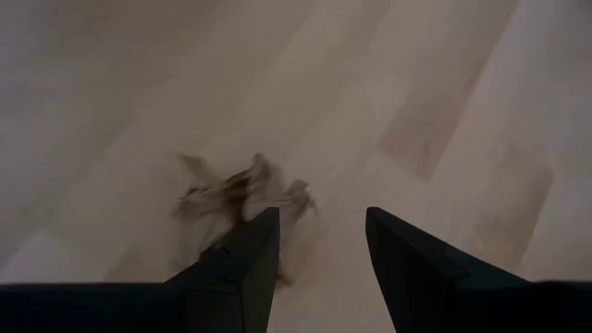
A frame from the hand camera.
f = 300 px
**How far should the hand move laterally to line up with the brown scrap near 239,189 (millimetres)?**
Left: 44 millimetres.

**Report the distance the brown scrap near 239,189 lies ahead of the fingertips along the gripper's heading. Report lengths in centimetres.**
6.0 centimetres.

